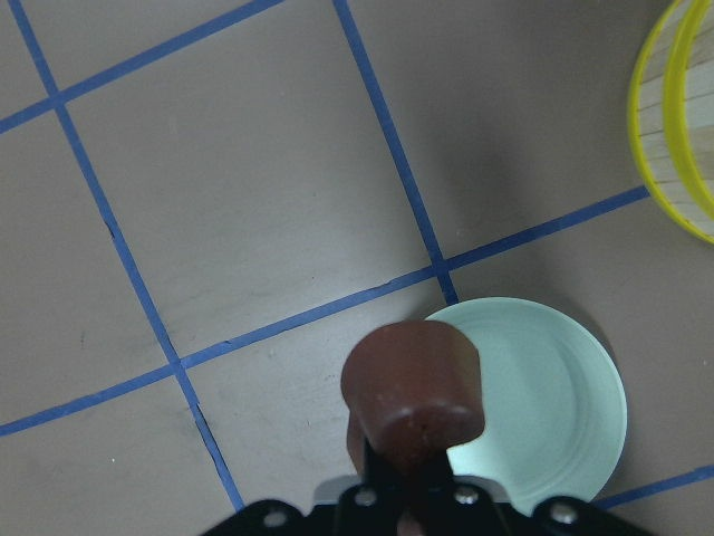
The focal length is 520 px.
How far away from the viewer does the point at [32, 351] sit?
The point at [32, 351] sits about 45.5 cm away.
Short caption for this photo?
Brown object at a robot gripper
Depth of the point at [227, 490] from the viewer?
It's roughly 46.2 cm from the lens.
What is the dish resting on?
It is on a grey surface marked with blue lines.
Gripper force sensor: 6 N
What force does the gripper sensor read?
6 N
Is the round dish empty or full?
The part of it that can be seen is empty.
